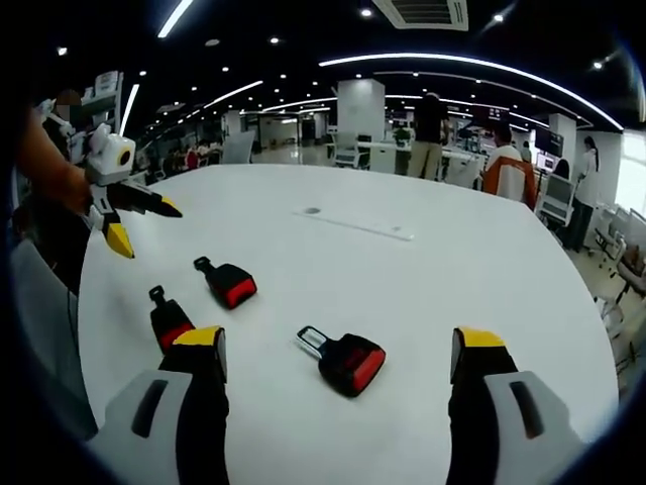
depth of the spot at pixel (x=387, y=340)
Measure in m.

0.205

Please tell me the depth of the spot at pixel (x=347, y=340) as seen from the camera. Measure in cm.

18.3

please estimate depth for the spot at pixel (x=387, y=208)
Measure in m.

0.563

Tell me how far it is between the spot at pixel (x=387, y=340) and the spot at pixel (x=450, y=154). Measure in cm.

318.3

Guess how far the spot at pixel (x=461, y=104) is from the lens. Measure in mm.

4162

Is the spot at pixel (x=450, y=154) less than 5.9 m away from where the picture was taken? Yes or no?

yes

